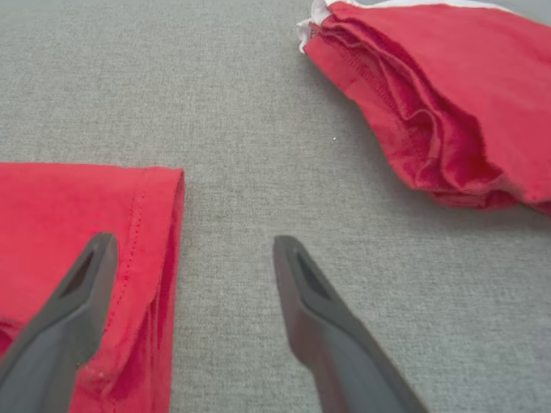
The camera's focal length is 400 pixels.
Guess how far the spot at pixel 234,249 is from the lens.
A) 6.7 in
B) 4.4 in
A)
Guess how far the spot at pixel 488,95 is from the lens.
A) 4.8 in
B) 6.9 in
B)
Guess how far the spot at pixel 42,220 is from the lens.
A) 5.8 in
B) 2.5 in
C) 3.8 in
A)
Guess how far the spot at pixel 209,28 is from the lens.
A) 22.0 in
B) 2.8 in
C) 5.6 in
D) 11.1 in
D)
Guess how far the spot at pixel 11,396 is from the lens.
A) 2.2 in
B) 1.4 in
A)
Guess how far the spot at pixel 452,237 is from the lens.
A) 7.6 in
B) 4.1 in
A)
